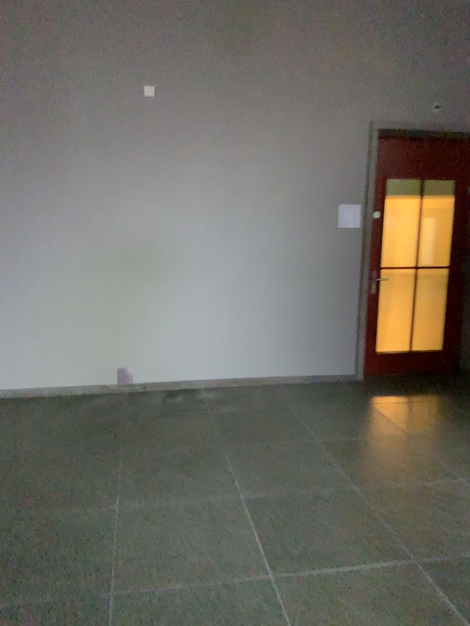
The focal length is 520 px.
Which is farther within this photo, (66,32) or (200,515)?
(66,32)

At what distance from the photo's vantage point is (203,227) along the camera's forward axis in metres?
4.68

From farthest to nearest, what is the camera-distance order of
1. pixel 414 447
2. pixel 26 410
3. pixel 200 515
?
pixel 26 410
pixel 414 447
pixel 200 515

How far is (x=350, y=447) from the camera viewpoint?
3.59 m

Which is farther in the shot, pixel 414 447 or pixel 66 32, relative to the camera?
pixel 66 32

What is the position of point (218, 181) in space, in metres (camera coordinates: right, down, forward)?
(-0.14, -1.11, 4.63)

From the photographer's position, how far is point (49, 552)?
2.42 meters

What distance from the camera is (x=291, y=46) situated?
4543 mm

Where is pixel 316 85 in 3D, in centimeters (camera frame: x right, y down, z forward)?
(72, -196, 463)

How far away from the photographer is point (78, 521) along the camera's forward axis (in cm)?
267

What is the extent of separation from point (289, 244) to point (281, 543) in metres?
2.88

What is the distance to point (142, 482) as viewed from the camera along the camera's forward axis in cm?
308

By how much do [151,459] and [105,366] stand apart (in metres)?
1.54

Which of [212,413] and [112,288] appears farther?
[112,288]

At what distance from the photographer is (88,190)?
4.44 meters

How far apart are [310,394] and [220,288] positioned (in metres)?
1.26

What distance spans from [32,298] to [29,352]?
0.48 metres

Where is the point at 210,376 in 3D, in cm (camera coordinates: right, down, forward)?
(-22, 66, 491)

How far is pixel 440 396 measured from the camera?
469 centimetres

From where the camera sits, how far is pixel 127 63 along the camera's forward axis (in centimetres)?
433

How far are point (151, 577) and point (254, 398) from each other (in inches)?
95.0

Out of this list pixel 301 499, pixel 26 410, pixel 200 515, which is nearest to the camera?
pixel 200 515

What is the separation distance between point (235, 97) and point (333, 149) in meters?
0.99
